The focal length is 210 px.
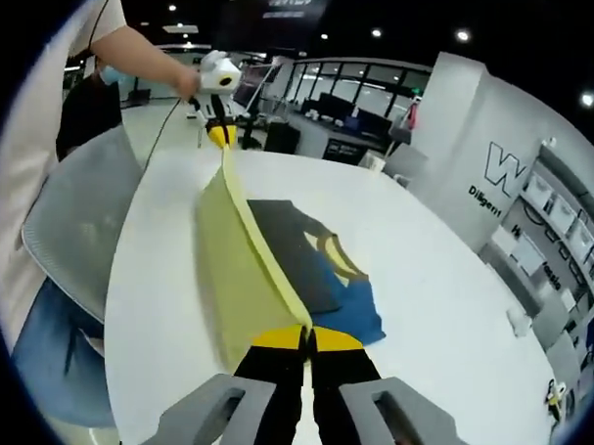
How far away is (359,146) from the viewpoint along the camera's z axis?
7.871 feet

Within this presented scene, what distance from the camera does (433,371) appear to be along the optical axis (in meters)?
0.225

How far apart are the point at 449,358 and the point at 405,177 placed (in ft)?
6.750

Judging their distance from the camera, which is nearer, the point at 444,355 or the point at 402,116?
the point at 444,355

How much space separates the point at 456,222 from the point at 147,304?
2.806m

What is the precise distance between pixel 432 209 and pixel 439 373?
260.9 cm

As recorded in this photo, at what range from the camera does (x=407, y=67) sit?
2643 millimetres

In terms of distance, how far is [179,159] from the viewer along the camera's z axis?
0.568 m

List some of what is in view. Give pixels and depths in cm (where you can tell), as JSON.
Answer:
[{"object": "pale yellow cloth", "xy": [236, 271]}, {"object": "white table", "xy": [439, 271], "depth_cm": 47.6}, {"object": "grey chair", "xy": [77, 222]}, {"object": "dark navy garment", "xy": [302, 256], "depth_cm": 37.4}]

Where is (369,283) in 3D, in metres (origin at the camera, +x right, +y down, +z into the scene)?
(0.136, 0.113, 0.361)

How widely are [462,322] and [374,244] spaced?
308 millimetres

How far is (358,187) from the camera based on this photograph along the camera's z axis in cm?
78.7

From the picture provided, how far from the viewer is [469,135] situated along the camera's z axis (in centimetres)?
171.7

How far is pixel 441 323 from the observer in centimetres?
32.0

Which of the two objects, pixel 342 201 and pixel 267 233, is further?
pixel 342 201

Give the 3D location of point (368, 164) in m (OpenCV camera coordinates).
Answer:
(0.852, -0.702, 2.330)

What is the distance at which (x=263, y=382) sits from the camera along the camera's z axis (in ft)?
0.175

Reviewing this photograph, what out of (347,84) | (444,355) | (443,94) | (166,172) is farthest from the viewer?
(347,84)
